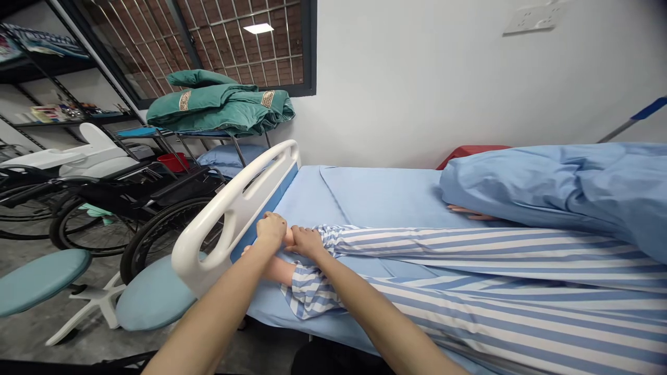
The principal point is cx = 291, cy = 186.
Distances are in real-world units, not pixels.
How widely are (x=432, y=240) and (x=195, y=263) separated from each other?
1.874 ft

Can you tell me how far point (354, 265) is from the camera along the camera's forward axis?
1.508 ft

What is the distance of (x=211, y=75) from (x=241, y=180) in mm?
1073

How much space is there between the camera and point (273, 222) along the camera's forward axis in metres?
0.394

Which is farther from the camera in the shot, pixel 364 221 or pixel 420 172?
pixel 420 172

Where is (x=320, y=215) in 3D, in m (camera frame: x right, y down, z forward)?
(0.111, 0.147, 0.624)

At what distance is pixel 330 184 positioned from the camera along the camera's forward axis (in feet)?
2.693

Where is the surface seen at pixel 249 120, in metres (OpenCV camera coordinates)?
(-0.236, -0.487, 0.897)

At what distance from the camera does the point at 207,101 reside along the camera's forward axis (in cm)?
87.3

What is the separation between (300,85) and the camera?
3.643ft

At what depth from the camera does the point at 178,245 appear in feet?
1.002

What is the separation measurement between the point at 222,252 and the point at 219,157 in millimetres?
1239

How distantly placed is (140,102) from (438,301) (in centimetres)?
265.7

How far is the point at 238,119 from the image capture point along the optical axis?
86.1cm

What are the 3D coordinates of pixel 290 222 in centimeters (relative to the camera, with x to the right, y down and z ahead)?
(-0.4, 17.5, 59.8)

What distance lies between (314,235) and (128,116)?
2474mm

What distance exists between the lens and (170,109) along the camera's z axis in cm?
101.0

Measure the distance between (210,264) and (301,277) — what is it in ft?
0.688

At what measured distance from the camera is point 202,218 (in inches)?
13.44
